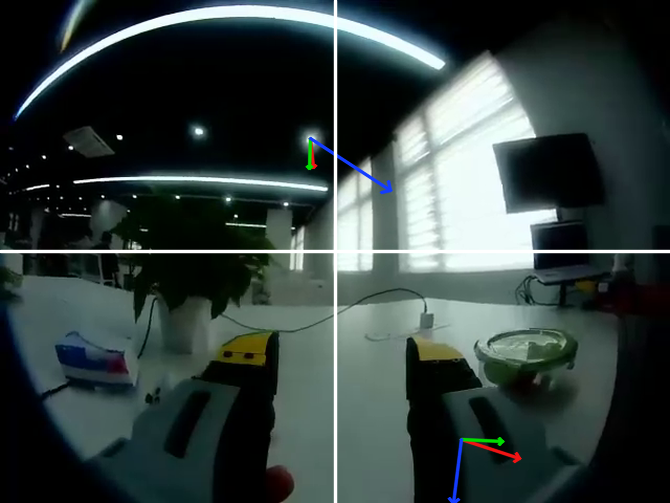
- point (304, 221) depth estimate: 6.18 metres.
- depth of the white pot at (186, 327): 0.33 metres.
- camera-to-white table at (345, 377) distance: 0.33 metres.
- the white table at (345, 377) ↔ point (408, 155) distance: 2.51 metres.
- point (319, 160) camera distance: 3.59 metres.
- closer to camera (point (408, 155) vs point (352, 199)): Point (408, 155).
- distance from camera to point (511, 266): 1.18 metres.
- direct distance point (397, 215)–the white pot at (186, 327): 2.47 metres.
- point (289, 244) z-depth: 5.51 metres.
